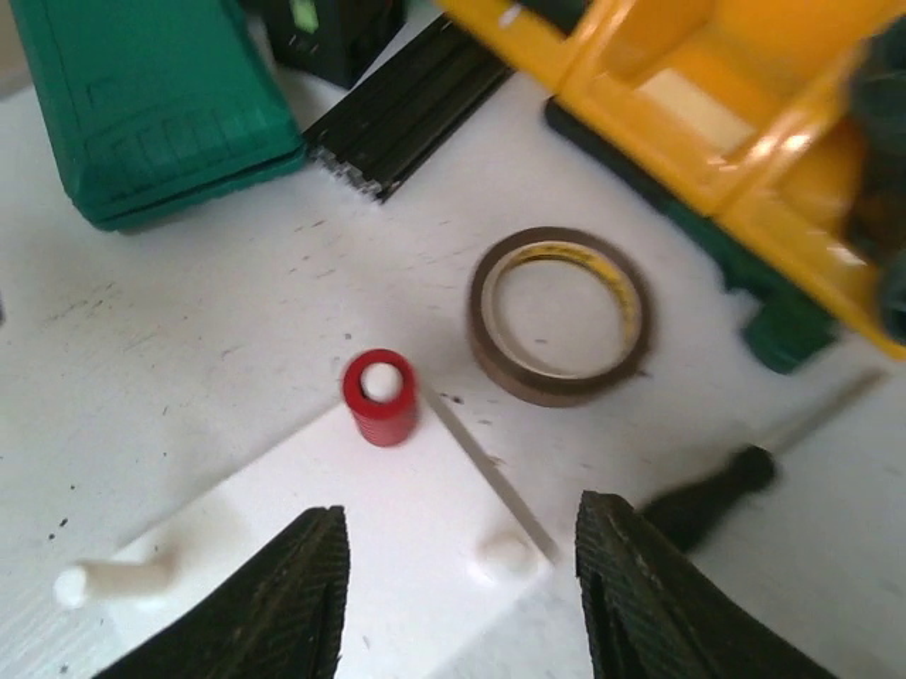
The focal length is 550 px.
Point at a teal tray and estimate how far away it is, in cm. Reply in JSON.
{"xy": [167, 116], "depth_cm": 28.3}
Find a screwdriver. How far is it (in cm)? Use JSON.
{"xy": [690, 509], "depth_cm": 24.2}
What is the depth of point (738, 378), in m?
0.30
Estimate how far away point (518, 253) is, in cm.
30.1
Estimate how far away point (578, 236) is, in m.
0.30
